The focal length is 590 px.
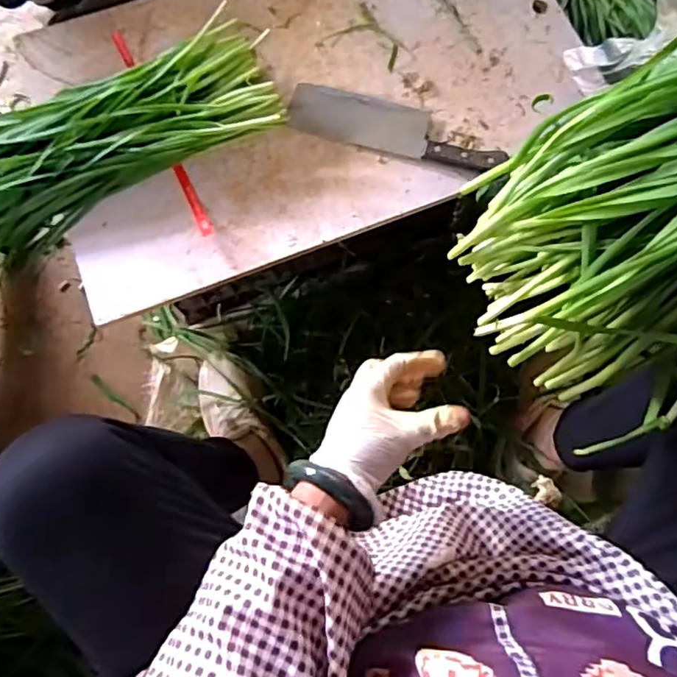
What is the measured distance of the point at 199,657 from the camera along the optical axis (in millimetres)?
364

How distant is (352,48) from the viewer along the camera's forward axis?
656 millimetres

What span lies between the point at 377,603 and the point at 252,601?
13.0 cm

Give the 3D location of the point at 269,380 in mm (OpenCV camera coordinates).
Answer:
(-93, 54, 845)

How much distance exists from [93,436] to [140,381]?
0.41 m

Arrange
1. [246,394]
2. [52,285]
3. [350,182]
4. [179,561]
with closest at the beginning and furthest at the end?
[179,561], [350,182], [246,394], [52,285]

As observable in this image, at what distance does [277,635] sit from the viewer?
358mm

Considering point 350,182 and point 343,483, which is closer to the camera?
point 343,483

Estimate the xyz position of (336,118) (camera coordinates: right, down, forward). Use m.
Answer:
(0.000, -0.249, 0.641)

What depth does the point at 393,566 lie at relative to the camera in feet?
1.57

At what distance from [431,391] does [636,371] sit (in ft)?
0.93

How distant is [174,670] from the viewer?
0.36m

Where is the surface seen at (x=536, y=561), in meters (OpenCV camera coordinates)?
(0.159, 0.174, 0.471)

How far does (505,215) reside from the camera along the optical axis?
40.9cm

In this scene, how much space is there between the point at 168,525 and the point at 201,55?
45.2 centimetres

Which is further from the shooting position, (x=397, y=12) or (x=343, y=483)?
(x=397, y=12)

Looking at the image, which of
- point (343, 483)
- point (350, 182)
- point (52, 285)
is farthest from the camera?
point (52, 285)

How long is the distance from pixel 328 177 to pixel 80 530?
405mm

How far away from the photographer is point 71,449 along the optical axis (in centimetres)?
44.2

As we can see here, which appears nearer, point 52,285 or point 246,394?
point 246,394

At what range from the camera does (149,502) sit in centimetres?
45.5

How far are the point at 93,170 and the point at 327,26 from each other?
1.014ft

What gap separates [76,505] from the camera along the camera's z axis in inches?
17.24
